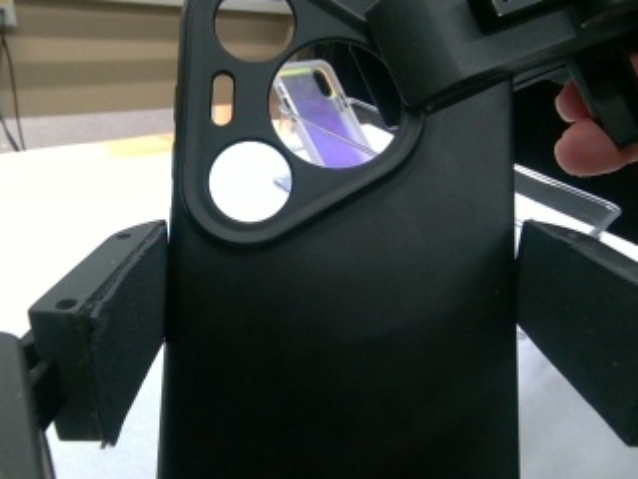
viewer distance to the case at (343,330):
9 centimeters.
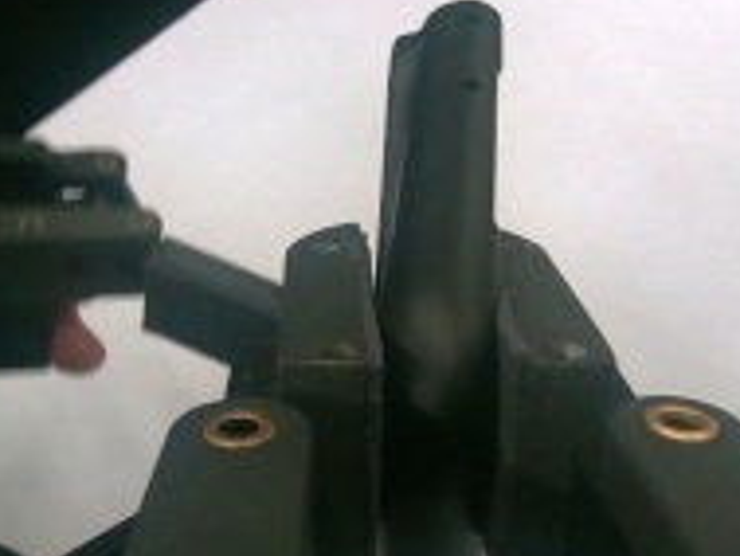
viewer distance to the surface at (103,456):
32 centimeters.
